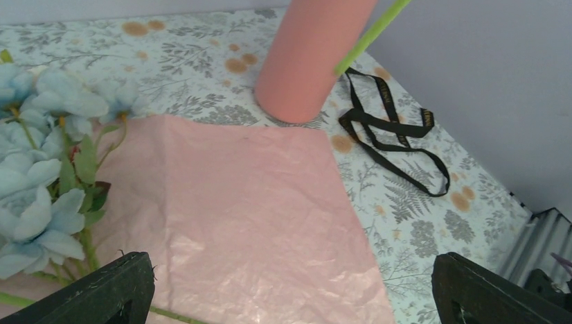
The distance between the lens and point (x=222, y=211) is 382 mm.
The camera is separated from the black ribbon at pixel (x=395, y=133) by 601 mm.
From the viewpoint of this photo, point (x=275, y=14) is 701 mm away.
